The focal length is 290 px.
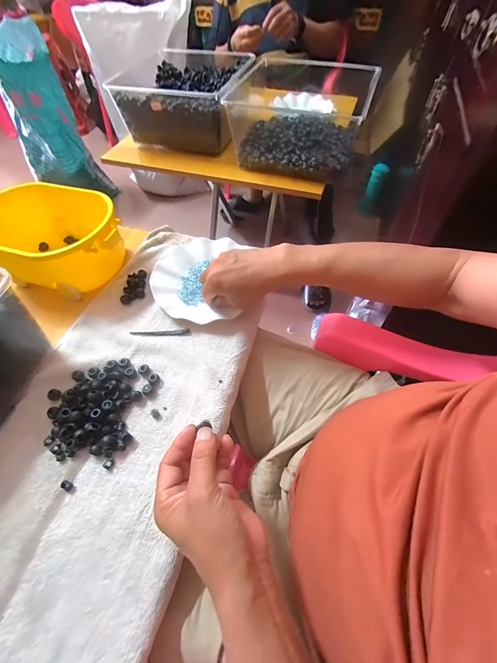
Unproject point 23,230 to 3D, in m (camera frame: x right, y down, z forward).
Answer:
(-0.413, -0.186, 0.535)

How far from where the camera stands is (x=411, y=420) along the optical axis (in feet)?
0.864

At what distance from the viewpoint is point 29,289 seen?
20.29 inches

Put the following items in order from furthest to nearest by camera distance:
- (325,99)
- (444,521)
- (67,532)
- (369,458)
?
(325,99), (67,532), (369,458), (444,521)

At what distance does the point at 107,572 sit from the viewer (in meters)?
0.290

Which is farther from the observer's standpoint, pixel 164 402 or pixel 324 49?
pixel 324 49

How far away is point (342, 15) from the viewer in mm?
1355

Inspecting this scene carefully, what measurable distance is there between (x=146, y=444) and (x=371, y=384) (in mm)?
321

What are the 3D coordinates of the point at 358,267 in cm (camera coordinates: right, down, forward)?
(14.1, -8.3, 37.5)

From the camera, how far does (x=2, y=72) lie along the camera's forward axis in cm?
102.0

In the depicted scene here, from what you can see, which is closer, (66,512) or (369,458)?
(369,458)

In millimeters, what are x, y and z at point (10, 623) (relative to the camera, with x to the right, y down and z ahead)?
(-224, 274, 273)

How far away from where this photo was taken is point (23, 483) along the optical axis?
1.102 feet

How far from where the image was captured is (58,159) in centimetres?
127.0

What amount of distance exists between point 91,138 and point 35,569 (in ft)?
7.387

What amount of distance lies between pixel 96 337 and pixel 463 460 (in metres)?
0.459

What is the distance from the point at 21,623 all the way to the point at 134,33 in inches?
60.84

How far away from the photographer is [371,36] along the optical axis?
1.449m

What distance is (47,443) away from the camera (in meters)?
0.358

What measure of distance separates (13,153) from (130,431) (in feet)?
8.269

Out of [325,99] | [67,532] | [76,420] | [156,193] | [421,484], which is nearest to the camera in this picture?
[421,484]

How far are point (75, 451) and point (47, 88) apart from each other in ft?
4.634

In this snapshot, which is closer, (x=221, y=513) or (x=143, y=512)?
(x=221, y=513)
